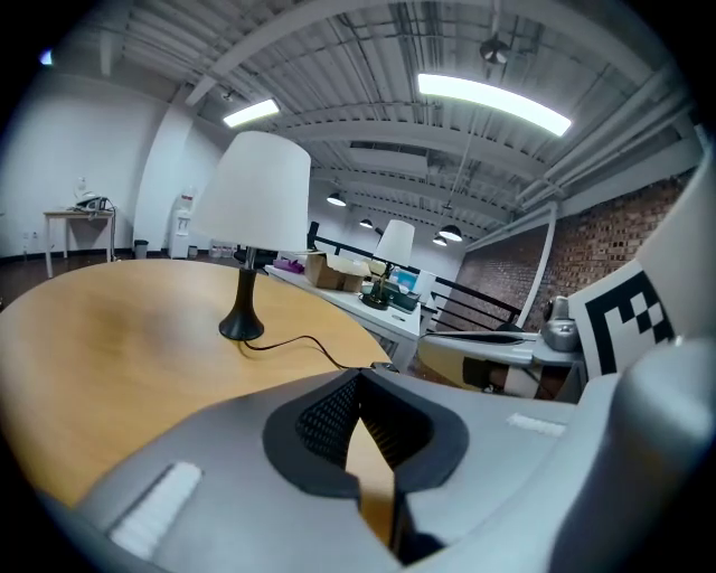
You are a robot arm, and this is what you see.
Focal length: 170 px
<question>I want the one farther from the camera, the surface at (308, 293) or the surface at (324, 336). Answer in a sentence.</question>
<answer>The surface at (308, 293) lies farther out.</answer>
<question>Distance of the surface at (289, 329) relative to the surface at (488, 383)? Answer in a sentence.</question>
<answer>I get 404 mm.</answer>
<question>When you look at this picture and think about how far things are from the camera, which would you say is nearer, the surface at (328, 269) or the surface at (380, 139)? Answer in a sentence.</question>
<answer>The surface at (328, 269) is in front.</answer>
